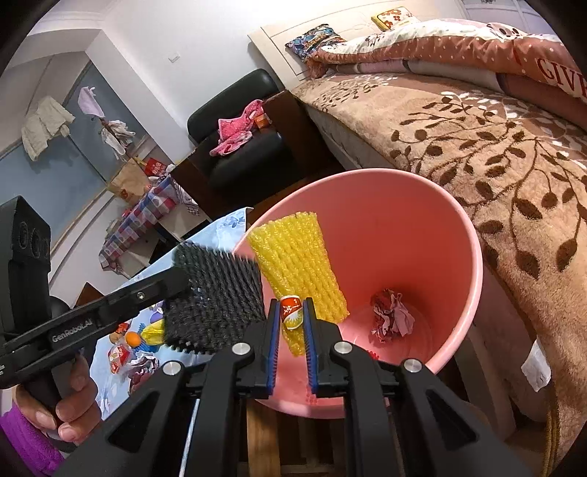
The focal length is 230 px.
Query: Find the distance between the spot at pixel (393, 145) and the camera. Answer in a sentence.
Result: The z-distance from the camera to the spot at pixel (393, 145) is 28.1cm.
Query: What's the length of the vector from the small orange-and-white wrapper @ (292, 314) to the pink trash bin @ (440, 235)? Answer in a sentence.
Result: A straight line from the small orange-and-white wrapper @ (292, 314) to the pink trash bin @ (440, 235) would be 13.9cm long.
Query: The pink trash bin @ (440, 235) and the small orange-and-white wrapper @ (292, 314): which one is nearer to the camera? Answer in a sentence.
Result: When the pink trash bin @ (440, 235) and the small orange-and-white wrapper @ (292, 314) are compared by distance to the camera, the closer is the small orange-and-white wrapper.
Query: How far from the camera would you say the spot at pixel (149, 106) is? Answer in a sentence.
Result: The range from the camera to the spot at pixel (149, 106) is 137.9cm.
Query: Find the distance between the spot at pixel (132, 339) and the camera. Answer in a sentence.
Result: From the viewpoint of this photo, the spot at pixel (132, 339) is 28.7cm away.
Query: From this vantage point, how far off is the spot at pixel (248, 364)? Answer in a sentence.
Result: Measured from the camera, the spot at pixel (248, 364) is 7.4cm away.
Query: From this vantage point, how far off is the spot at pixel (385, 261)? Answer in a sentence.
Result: Relative to the camera, the spot at pixel (385, 261) sits at a depth of 26.5cm.
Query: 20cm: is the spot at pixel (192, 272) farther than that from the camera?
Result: No.
